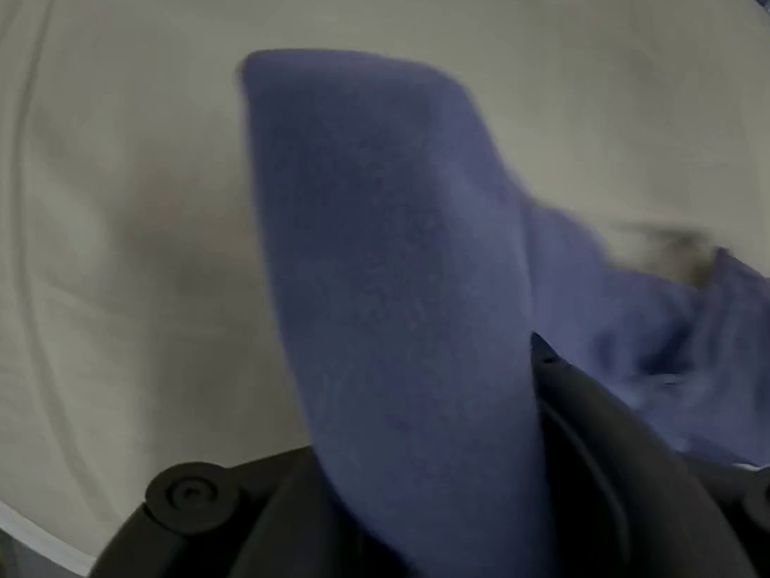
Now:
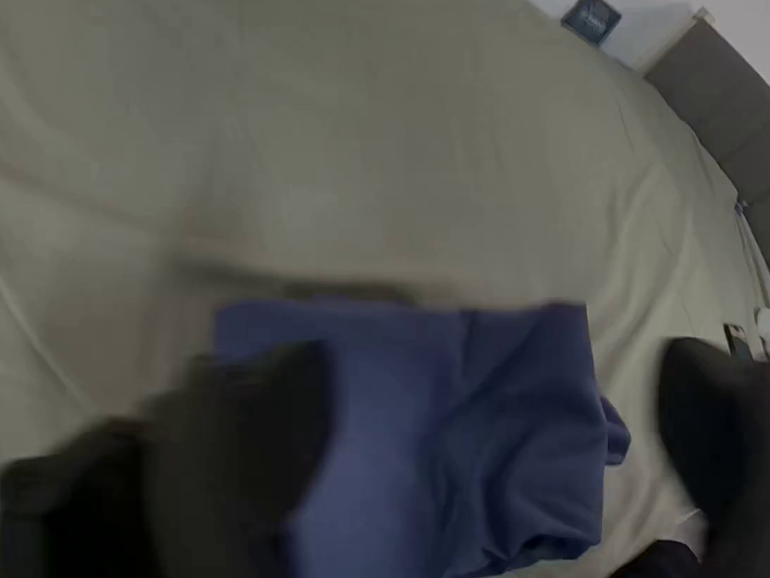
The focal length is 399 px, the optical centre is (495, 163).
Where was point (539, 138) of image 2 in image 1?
[758, 111]
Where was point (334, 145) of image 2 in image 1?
[652, 114]
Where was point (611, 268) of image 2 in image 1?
out of view
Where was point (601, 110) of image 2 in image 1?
out of view
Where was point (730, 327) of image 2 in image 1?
out of view
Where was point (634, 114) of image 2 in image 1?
out of view
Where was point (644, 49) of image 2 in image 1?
out of view
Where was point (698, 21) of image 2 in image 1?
out of view
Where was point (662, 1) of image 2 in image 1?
out of view
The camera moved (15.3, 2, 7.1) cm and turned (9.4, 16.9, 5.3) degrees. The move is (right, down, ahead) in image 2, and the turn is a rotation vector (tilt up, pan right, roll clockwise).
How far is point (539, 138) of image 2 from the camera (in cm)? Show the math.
Same point in image 1: (758, 111)
Lens distortion: too large to triangulate
Estimated depth ≈ 50.3 cm
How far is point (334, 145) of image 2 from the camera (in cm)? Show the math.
Same point in image 1: (652, 114)
Lens distortion: too large to triangulate
Estimated depth ≈ 28.4 cm
